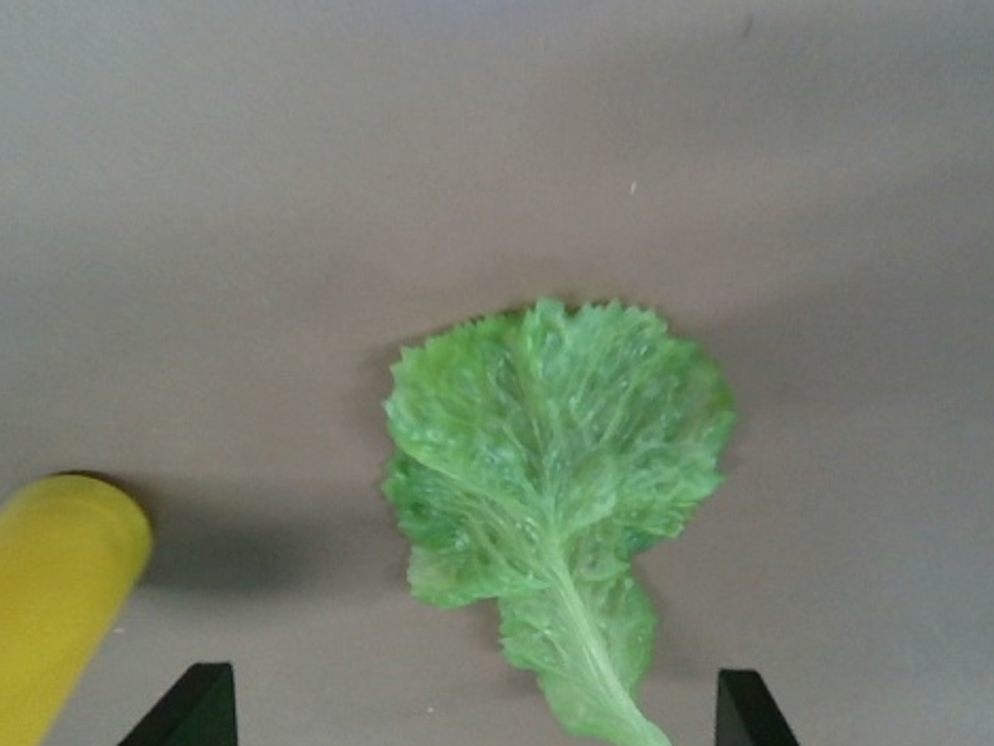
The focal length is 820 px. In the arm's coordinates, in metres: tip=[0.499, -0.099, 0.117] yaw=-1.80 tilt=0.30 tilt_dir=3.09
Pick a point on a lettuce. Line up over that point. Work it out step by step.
Lettuce: pixel (558, 433)
Going straight down, the gripper lands at: (479, 456)
Gap right in the picture ≈ 0.025 m
Gap up in the picture ≈ 0.004 m
Picture right, in the arm's axes = (cos(yaw), sin(yaw)) = (cos(-1.80), sin(-1.80)) = (-0.227, -0.974)
Picture up, in the arm's axes = (-sin(yaw), cos(yaw)) = (0.974, -0.227)
Move = gap right × picture right + gap up × picture up = 0.025 × (-0.227, -0.974) + 0.004 × (0.974, -0.227) = (-0.002, -0.025) m
New position = tip + move = (0.499, -0.099) + (-0.002, -0.025) = (0.497, -0.124) m
Distance to move = √((-0.002)² + (-0.025)²) = 0.025 m
Lined up before moving (within 0.02 m)? 0.025 ≥ 0.02, so no
